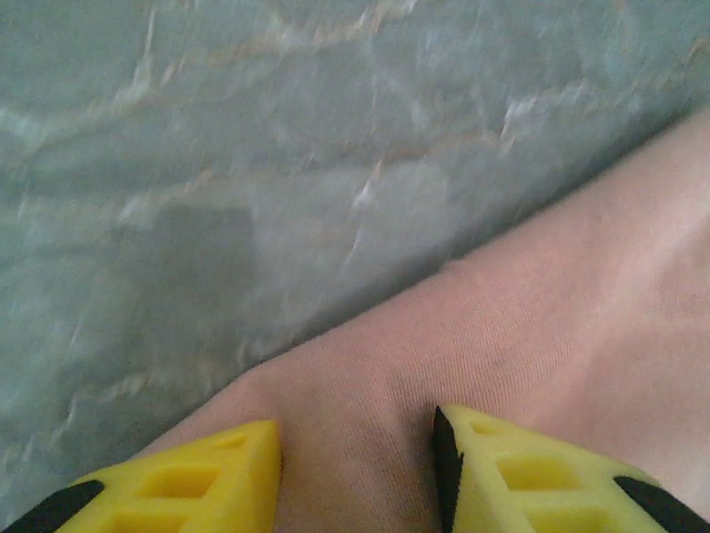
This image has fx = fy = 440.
### Along the viewing direction, how far away is the surface at (423, 314)? Answer in inches. Tell me briefly.
Looks like 4.0 in.

### What's the depth to the surface at (28, 400)? Answer in inches. Tell me briefly.
Estimated at 3.4 in.

### Need depth of the surface at (296, 263) from the camera. Answer in inches. Tell me briefly.
It's about 4.1 in away.

